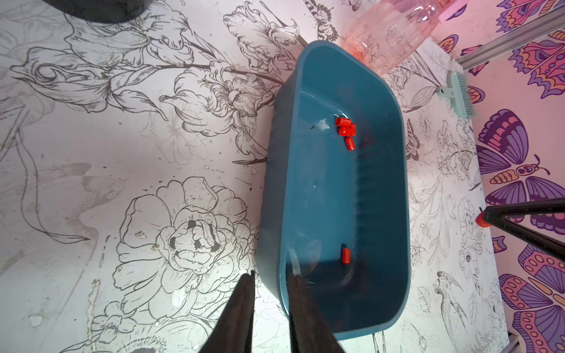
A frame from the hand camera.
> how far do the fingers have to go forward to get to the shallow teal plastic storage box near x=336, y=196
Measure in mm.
Roughly 152 mm.
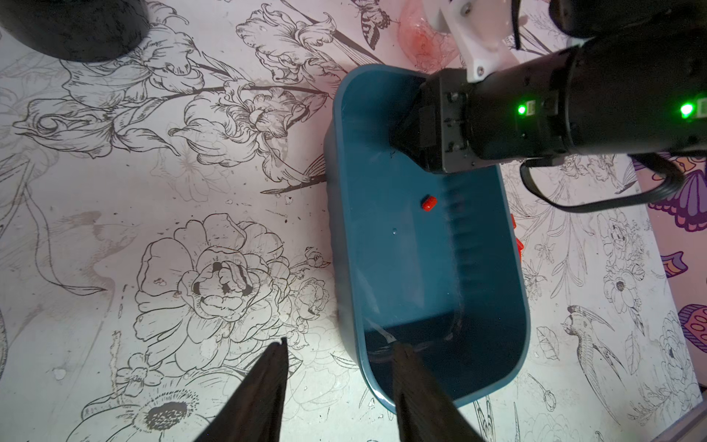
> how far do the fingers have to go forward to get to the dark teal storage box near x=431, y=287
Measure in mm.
Roughly 132 mm.
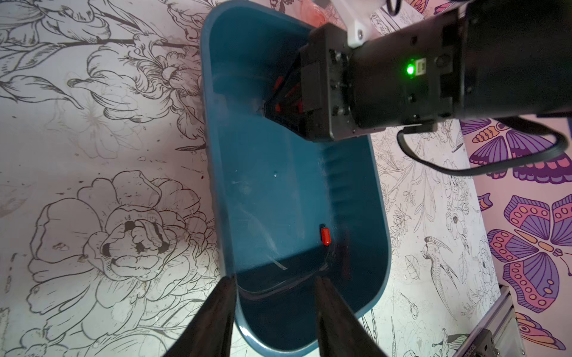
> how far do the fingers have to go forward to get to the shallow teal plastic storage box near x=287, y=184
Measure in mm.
Roughly 122 mm.
